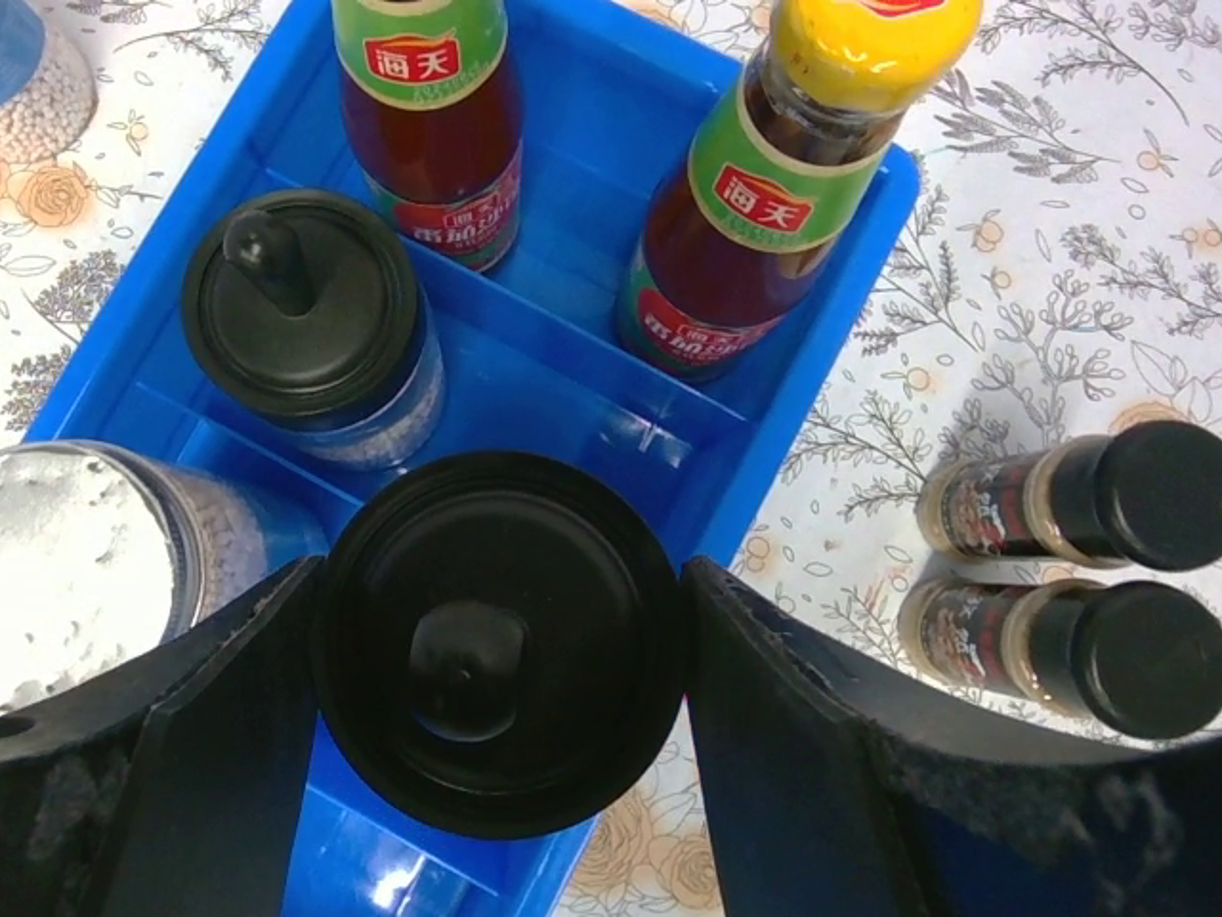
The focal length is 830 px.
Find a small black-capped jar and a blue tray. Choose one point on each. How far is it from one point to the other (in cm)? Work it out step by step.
Small black-capped jar: pixel (1131, 497), depth ≈ 21.6 cm
Blue tray: pixel (550, 396), depth ≈ 32.2 cm
Gap across the image ≈ 15.2 cm
Depth gap = 32.2 - 21.6 = 10.6 cm
Distance = sqrt(gap across the image^2 + depth gap^2) = sqrt(15.2^2 + 10.6^2) = 18.5 cm
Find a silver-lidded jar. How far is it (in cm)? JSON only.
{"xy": [84, 545], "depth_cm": 16.4}
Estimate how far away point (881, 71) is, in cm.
13.7
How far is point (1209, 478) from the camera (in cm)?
21.7
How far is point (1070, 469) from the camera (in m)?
0.234
